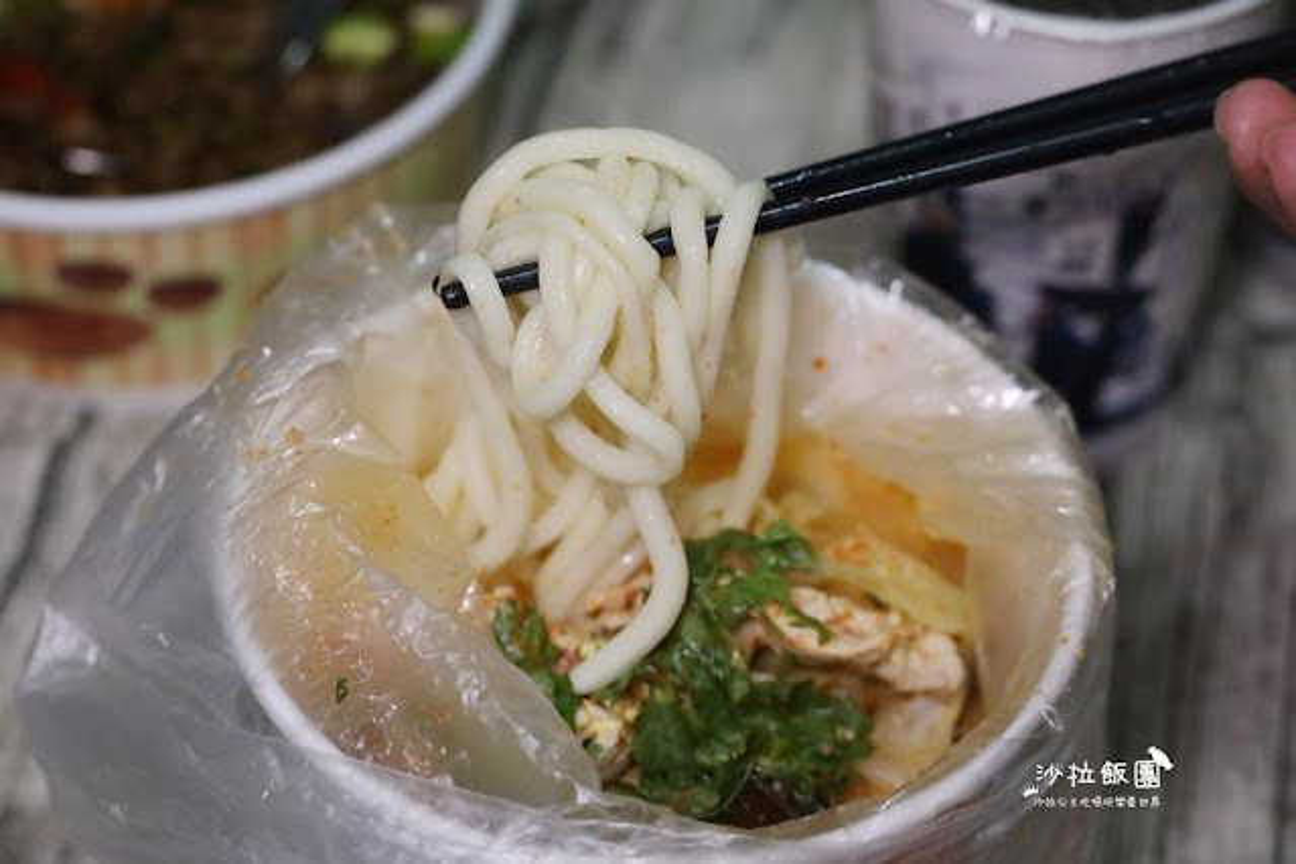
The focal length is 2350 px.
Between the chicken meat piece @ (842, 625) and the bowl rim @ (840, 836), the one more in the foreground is the bowl rim.
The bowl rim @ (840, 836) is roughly 12.4 cm across.
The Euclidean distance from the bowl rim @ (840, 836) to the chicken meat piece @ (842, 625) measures 5.9 cm.
